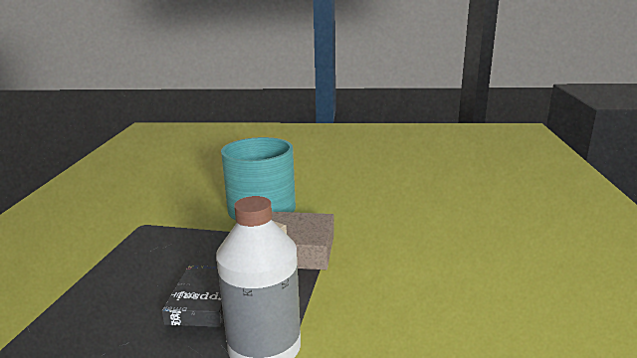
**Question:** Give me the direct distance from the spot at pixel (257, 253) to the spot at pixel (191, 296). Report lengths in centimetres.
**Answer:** 14.5cm

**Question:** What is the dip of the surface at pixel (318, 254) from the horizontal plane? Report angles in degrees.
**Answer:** 90°

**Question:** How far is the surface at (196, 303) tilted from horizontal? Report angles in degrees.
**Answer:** 0°

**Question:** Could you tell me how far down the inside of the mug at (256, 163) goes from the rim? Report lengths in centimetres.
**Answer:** 8.7cm

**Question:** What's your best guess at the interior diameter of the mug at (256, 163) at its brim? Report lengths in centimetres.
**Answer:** 9.0cm

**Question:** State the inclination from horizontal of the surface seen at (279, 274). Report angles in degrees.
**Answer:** 90°

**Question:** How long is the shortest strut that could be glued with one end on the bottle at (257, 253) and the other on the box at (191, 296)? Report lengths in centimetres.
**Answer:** 1.7cm

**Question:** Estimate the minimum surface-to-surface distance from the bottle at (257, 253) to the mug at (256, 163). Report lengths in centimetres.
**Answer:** 20.4cm

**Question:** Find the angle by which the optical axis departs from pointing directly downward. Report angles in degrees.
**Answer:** 67°

